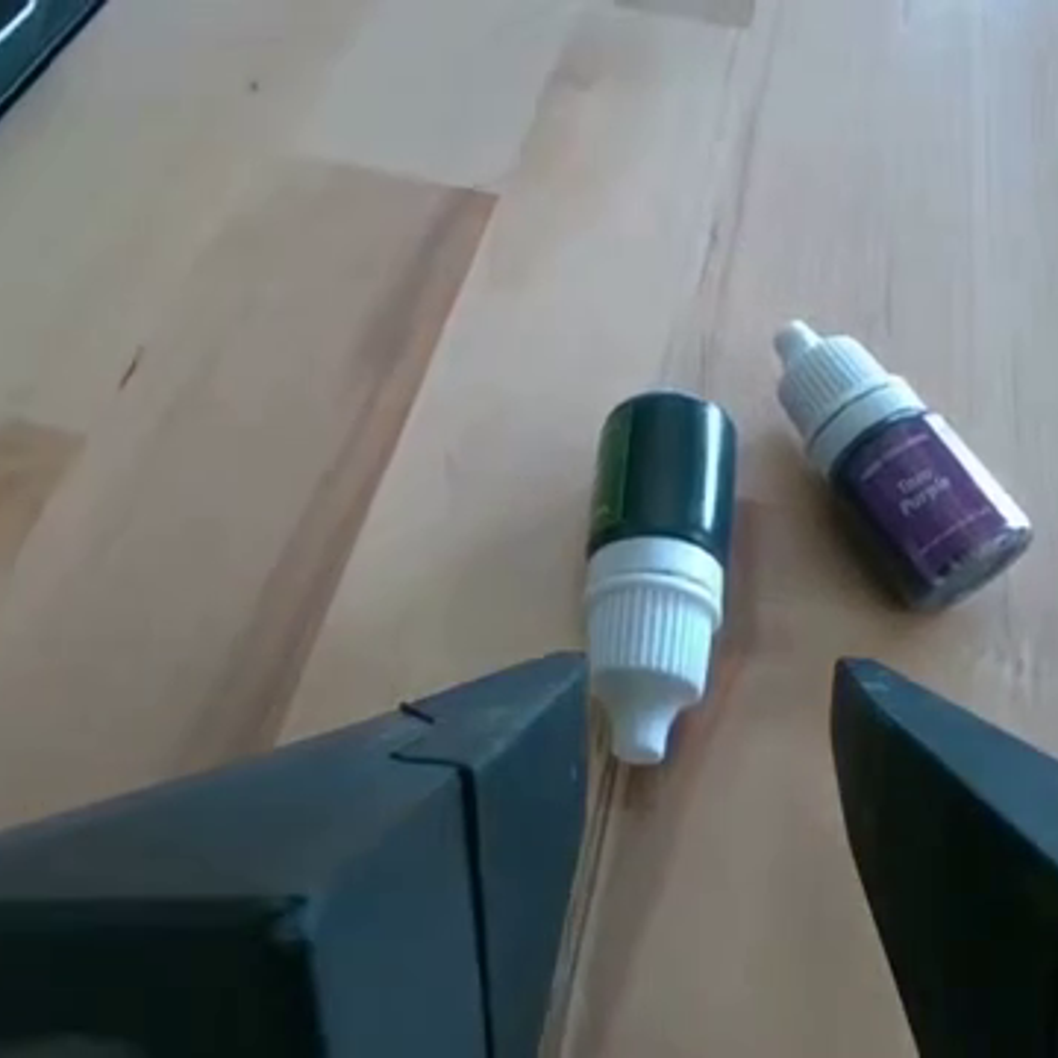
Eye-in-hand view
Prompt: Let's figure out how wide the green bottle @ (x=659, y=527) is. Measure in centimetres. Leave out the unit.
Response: 1.7

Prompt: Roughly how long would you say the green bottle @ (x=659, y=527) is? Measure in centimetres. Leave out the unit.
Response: 5.1

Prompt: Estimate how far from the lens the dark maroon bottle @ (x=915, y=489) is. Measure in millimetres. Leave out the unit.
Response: 130

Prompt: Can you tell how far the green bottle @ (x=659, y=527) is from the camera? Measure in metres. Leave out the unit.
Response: 0.123

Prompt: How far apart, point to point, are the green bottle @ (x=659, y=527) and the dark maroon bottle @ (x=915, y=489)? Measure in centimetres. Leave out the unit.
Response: 3.6

